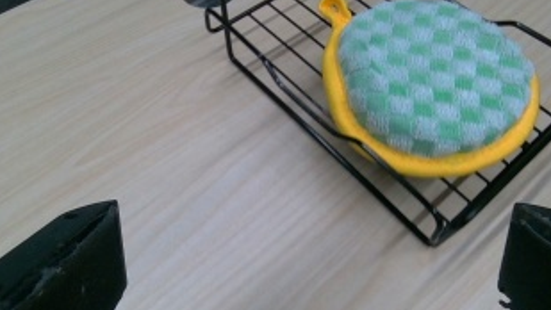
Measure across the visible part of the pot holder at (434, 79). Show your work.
Physical span ≈ 11.9 cm
Opposite edges: (324, 82), (540, 94)
Span in the image = √((540 − 324)² + (94 − 82)²) = 216 px
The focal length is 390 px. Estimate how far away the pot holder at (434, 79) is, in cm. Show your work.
Depth = focal length × physical span ÷ span in the image = 390 × 11.9 ÷ 216 = 21.5 cm
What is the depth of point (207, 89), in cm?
28.2
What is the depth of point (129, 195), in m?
0.243
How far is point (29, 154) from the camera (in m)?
0.257
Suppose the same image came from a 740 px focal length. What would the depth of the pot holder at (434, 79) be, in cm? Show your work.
Depth = focal length × physical span ÷ span in the image = 740 × 11.9 ÷ 216 = 40.8 cm
